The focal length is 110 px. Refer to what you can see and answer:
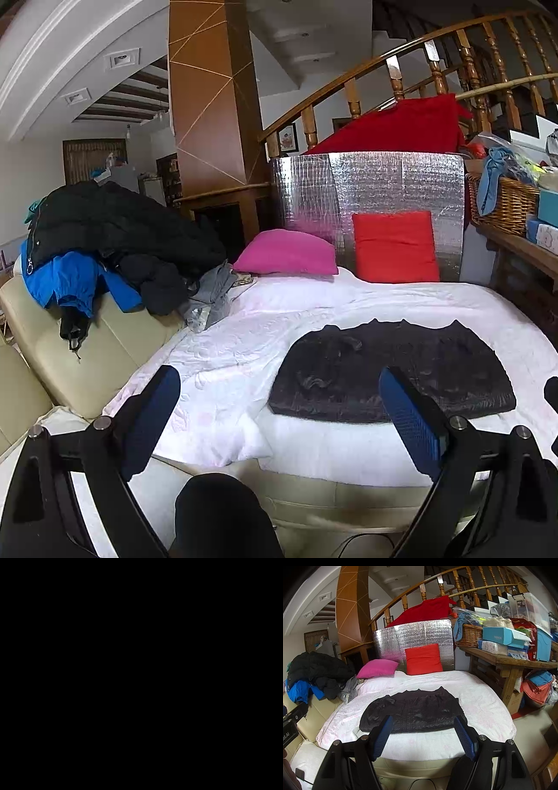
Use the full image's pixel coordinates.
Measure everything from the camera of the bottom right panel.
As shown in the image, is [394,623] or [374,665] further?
[394,623]

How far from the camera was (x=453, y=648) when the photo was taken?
123.1cm

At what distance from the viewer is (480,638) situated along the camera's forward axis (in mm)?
755

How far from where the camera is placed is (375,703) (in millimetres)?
577

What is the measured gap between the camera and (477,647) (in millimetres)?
812

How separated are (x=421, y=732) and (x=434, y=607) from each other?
1326 millimetres

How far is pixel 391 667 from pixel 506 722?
103.9 centimetres

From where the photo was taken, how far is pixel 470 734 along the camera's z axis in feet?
0.262

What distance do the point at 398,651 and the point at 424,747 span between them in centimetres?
120.2

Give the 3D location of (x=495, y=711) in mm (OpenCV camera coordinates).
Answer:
(407, 132, 470)

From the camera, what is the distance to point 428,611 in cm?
105.3

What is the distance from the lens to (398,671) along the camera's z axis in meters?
1.076

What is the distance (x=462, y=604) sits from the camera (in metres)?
1.035

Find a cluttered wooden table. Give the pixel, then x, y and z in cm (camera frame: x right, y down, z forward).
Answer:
(506,659), at (53.3, -17.6, 49.0)

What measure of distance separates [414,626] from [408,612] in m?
0.212

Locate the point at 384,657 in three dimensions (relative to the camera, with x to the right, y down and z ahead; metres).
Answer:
(-0.496, -0.397, 1.336)

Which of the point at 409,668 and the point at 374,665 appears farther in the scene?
the point at 409,668

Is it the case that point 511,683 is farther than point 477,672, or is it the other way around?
point 477,672

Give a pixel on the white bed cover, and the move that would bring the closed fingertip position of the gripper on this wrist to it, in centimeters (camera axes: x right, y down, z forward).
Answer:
[481,704], offset (34.5, 6.1, 41.8)
